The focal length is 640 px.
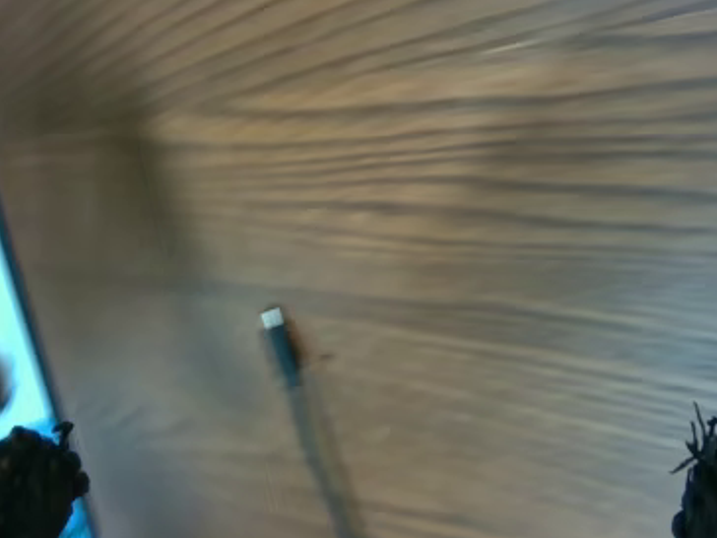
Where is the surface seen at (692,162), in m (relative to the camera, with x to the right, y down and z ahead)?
(0.074, -0.024, 0.137)

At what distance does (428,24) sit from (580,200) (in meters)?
0.060

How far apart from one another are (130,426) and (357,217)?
0.276 m

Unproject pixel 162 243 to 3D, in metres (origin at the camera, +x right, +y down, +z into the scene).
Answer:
(-0.089, -0.012, 0.294)

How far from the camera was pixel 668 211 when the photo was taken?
0.477 ft

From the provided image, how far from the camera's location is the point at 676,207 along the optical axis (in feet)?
0.472

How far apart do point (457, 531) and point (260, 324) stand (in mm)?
113

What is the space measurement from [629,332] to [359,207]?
89 millimetres

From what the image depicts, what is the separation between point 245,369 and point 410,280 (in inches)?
4.68

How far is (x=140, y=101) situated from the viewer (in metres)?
0.257

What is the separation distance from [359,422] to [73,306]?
218 millimetres

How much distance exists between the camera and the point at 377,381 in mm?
240

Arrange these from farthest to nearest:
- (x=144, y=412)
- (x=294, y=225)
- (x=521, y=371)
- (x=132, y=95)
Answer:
(x=144, y=412) > (x=132, y=95) > (x=294, y=225) > (x=521, y=371)

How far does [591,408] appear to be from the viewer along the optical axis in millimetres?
184

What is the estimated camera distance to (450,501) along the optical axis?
244 mm

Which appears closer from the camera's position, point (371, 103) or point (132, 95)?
point (371, 103)

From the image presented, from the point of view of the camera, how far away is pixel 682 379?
16.2cm

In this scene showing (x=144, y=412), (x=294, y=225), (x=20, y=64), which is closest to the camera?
(x=294, y=225)

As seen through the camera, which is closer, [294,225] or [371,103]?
[371,103]

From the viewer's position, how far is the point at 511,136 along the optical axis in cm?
16.2

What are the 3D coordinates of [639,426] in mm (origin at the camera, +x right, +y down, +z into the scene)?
(78, 44, 177)

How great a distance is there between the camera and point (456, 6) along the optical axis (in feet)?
0.511

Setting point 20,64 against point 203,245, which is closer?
point 203,245
